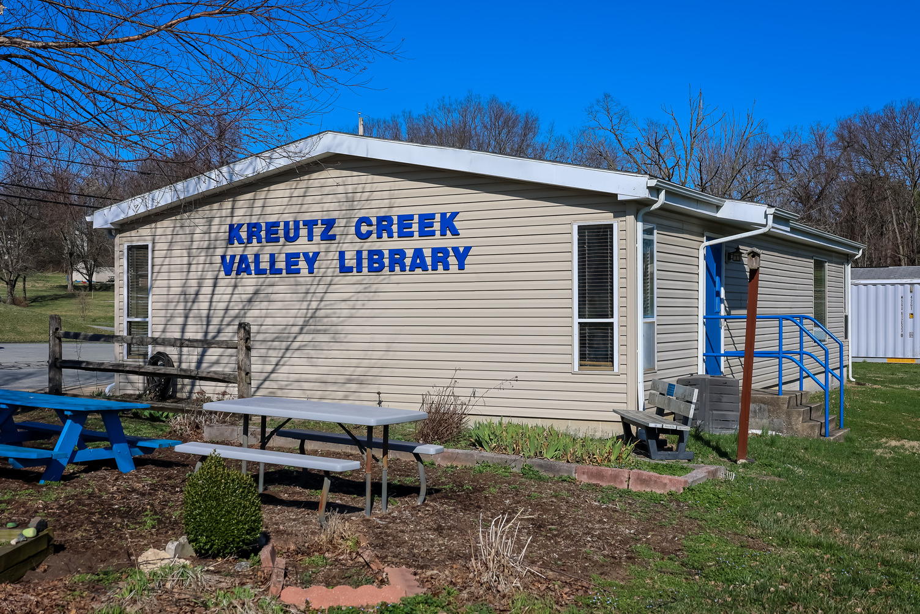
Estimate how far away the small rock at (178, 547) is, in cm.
465.6
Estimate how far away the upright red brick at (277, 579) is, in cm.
423.8
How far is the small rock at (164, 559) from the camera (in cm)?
456.2
